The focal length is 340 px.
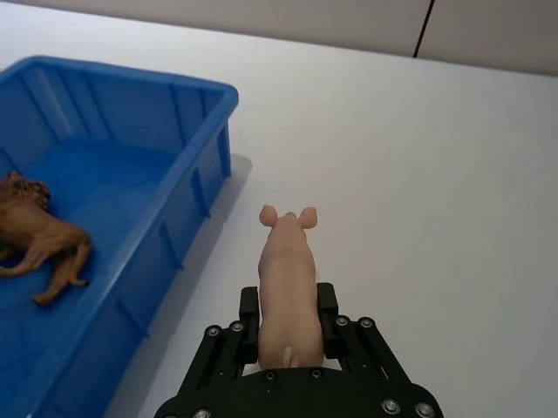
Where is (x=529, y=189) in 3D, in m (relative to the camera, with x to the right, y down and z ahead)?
(0.213, -0.017, 0.288)

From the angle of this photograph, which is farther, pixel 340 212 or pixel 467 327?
pixel 340 212

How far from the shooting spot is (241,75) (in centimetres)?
40.3

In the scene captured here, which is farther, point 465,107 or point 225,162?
point 465,107

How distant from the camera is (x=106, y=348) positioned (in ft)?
0.523

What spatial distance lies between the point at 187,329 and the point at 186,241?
58mm

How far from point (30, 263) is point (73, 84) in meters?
0.154

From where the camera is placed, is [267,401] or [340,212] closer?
[267,401]

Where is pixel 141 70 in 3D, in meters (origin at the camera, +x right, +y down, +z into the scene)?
(-0.105, -0.107, 0.262)

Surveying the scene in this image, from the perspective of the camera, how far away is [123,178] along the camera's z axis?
0.281 metres

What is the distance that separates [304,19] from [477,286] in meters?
0.389

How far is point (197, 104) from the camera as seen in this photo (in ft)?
0.858

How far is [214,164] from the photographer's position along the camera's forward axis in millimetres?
255

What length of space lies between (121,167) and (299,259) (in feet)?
0.654

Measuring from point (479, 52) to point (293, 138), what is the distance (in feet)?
0.958

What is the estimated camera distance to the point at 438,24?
0.417 m

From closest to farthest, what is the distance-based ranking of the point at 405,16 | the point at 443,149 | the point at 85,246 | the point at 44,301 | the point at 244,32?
the point at 44,301, the point at 85,246, the point at 443,149, the point at 405,16, the point at 244,32

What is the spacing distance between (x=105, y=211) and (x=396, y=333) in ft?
0.727

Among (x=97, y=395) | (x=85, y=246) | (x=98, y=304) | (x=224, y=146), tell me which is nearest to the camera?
(x=98, y=304)

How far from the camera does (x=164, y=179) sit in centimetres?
18.7

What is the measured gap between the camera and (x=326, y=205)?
0.895ft

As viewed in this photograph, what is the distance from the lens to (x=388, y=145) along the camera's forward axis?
0.324 m

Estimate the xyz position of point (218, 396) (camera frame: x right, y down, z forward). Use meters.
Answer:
(-0.018, 0.057, 0.103)
